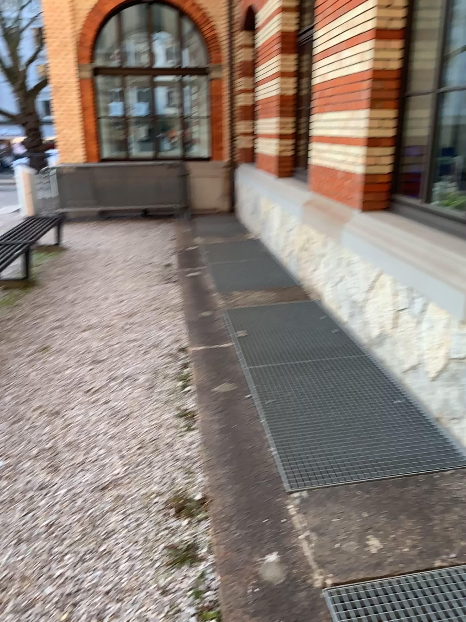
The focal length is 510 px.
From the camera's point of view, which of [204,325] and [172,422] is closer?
[172,422]

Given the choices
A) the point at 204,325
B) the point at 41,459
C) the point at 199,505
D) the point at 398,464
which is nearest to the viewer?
the point at 199,505

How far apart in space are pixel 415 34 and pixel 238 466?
134 inches

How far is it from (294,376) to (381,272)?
3.62 ft

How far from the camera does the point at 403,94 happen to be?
4.09 meters

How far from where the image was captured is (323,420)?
115 inches

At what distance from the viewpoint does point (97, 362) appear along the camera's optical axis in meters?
3.82

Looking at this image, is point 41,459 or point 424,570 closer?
point 424,570

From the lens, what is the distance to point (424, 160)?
3906 millimetres

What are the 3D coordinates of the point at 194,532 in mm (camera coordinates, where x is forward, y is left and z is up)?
(2188, 161, -968)

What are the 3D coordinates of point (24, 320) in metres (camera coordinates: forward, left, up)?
(4.69, 1.89, -0.15)

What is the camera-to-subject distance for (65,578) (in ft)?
6.41

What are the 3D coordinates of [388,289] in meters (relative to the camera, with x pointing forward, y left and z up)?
(3.76, -1.14, 0.11)

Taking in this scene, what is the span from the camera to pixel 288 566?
6.47ft

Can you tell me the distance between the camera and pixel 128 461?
8.75ft

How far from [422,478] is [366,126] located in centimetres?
295

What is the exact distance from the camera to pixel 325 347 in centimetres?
386

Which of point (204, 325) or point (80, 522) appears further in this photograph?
point (204, 325)

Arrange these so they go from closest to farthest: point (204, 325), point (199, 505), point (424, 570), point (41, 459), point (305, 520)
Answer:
point (424, 570) → point (305, 520) → point (199, 505) → point (41, 459) → point (204, 325)

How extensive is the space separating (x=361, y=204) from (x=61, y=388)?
2836 mm

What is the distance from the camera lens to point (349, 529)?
2123 millimetres

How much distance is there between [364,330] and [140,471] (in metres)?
2.20

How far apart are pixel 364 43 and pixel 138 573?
13.6 feet
